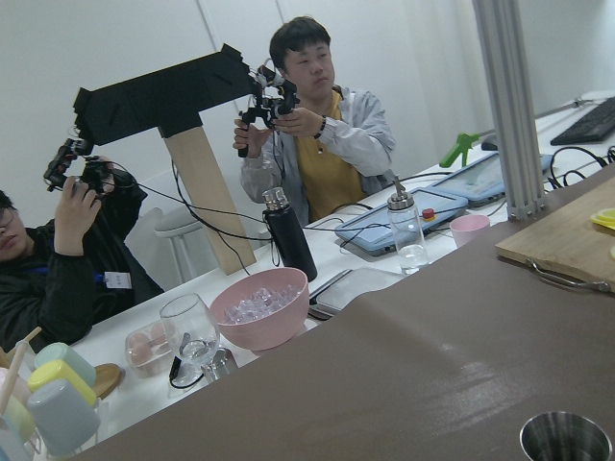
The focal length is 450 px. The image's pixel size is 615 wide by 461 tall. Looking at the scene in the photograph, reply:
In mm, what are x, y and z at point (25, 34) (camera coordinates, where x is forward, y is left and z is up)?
(2006, 1277, 900)

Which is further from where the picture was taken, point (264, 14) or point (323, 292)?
point (264, 14)

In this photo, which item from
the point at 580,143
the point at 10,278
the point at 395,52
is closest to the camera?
the point at 10,278

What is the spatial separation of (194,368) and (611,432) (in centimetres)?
65.4

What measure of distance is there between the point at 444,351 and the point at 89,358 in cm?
84.5

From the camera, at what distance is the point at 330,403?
51.1cm

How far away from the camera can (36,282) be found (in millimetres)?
1206

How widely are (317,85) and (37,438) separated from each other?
4.095 ft

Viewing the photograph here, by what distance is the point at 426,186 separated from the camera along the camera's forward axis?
1278 millimetres

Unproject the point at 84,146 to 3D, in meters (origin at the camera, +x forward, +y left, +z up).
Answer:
(1.090, 0.547, 0.211)

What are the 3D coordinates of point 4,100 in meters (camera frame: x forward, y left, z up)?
(2.021, 1.381, 0.604)

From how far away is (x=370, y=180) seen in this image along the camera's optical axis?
1.584m

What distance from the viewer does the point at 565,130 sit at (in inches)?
55.18

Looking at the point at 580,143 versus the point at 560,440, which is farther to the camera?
the point at 580,143

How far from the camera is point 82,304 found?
112.5cm

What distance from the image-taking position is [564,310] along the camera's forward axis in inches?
21.01

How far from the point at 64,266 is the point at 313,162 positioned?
0.864m

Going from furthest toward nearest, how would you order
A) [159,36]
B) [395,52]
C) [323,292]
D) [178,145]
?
1. [395,52]
2. [159,36]
3. [178,145]
4. [323,292]

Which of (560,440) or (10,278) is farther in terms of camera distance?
(10,278)

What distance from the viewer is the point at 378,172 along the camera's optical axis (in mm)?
1450

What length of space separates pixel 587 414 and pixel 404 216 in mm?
518

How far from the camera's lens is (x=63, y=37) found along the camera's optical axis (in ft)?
6.804

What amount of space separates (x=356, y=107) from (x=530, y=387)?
124.0cm
